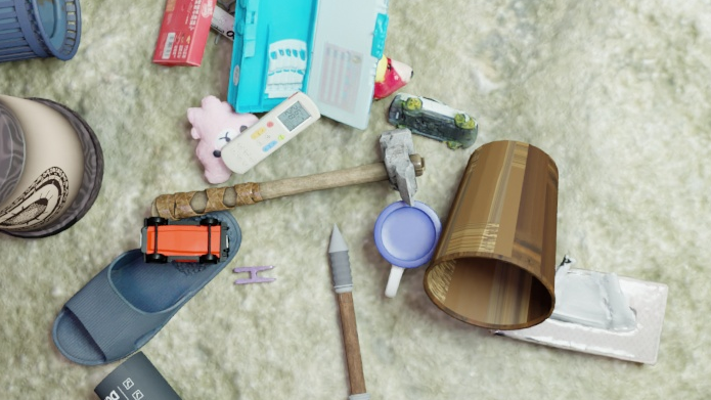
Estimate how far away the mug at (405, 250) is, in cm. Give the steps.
Opposite edges: (395, 201), (395, 296)
Real size parallel to the image plane ≈ 10.6 cm
Size in the image = 296 − 201 = 95 px
Focal length ≈ 940 px
Depth = focal length × real size / size in the image = 940 × 10.6 / 95 = 104.9 cm
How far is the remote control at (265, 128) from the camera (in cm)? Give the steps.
Opposite edges: (225, 165), (313, 101)
Real size parallel to the image plane ≈ 12.2 cm
Size in the image = √((313 − 225)² + (165 − 101)²) = 109 px
Depth = focal length × real size / size in the image = 940 × 12.2 / 109 = 105.2 cm
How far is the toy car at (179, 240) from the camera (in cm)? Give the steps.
Opposite edges: (141, 239), (227, 242)
Real size parallel to the image plane ≈ 9.7 cm
Size in the image = √((227 − 141)² + (242 − 239)²) = 86 px
Depth = focal length × real size / size in the image = 940 × 9.7 / 86 = 106.0 cm
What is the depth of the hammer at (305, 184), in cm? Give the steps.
Opposite edges: (151, 210), (423, 171)
Real size parallel to the image plane ≈ 31.2 cm
Size in the image = √((423 − 151)² + (210 − 171)²) = 275 px
Depth = focal length × real size / size in the image = 940 × 31.2 / 275 = 106.6 cm
